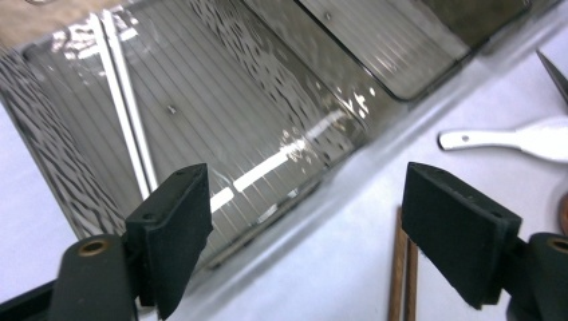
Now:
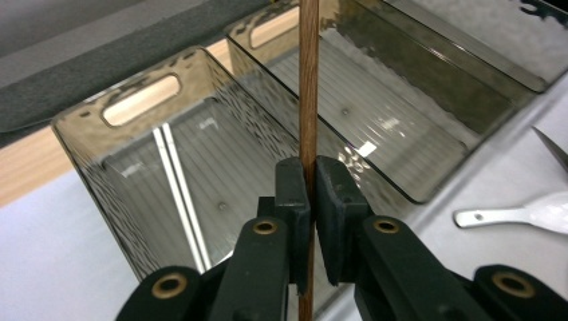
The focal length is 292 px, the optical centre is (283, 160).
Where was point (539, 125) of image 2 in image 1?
[544, 49]
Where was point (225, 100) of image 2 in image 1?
out of view
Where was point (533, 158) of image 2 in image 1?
[532, 83]
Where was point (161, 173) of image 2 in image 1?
[99, 68]
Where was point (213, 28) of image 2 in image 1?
out of view
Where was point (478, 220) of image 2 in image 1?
[465, 141]
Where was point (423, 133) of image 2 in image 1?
[415, 47]
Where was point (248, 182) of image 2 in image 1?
[206, 86]
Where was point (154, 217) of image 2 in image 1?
[89, 118]
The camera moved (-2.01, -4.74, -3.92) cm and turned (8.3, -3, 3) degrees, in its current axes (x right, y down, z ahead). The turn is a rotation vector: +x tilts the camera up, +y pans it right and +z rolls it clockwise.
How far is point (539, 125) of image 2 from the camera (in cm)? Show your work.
In image 1: (544, 49)
Lens distortion: small
Without the rotation = (544, 49) rotated by (-8.3, 3, -3) degrees = (554, 77)
Parallax in y = 77 − 125 = -48 px
Pixels from centre = 77 − 160 = -83 px
Depth = (focal length × move down − pixels from centre × move ahead) / parallax = (292 × (-4.74) − (-83) × (-3.92)) / (-48) = (-1384.08 − 325.36) / (-48) = -1709.44 / (-48) = 35.6 cm
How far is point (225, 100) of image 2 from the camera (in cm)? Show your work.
In image 1: out of view, so can't triangulate
Depth ≈ 33.7 cm
